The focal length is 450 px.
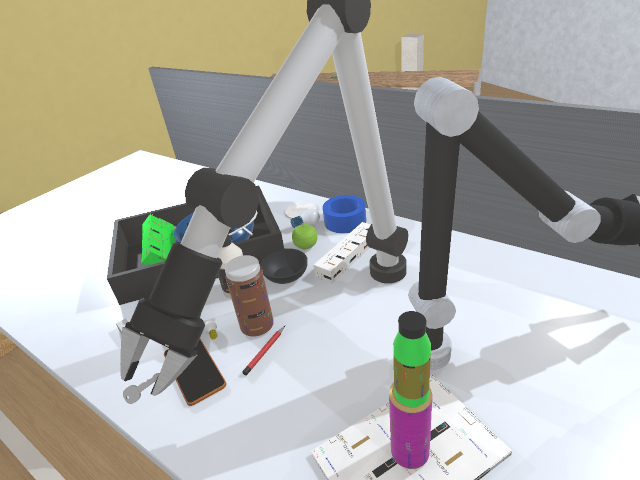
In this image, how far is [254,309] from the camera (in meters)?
0.822

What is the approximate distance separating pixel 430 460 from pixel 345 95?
541 mm

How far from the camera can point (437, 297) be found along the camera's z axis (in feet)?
2.242

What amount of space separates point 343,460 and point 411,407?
16.3 cm

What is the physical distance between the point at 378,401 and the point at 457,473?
6.17 inches

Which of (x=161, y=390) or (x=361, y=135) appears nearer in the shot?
(x=161, y=390)

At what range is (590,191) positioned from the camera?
39.42 inches

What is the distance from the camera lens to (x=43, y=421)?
169.5 cm

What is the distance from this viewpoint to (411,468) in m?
0.610

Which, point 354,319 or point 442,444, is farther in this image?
point 354,319

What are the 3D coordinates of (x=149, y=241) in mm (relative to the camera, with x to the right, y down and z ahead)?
(-386, 3, 1023)

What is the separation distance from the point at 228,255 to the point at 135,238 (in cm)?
41.0

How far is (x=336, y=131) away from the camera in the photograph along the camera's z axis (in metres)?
1.336

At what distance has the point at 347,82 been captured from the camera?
67.0cm

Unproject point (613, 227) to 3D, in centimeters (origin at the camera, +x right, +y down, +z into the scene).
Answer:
(43.1, -1.8, 66.4)

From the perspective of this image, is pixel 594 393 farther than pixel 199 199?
Yes

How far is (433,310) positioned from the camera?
684 millimetres
